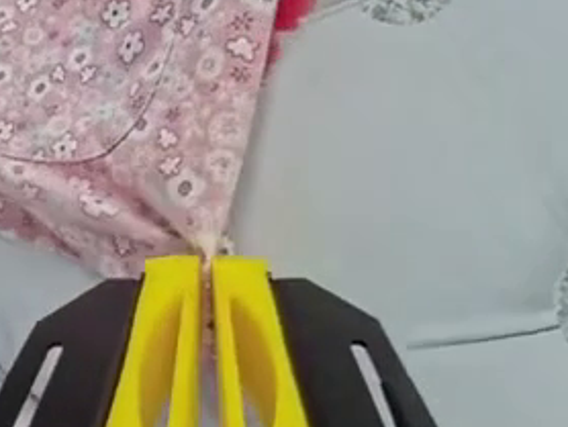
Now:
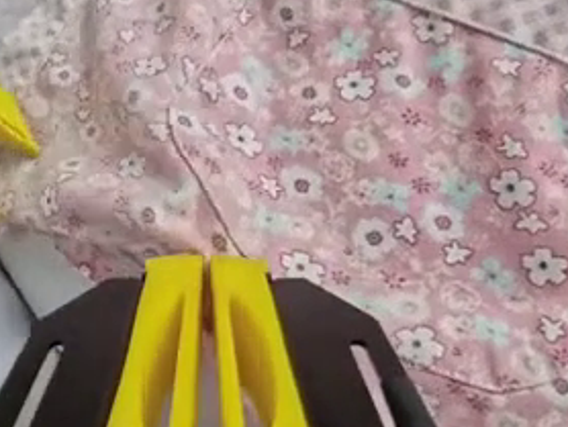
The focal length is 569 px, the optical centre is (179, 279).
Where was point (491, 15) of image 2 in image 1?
out of view
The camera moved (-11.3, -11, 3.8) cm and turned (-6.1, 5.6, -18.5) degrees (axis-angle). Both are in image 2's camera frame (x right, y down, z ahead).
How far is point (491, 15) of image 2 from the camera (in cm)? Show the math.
Match in image 1: out of view, so can't triangulate
Depth ≈ 17.1 cm
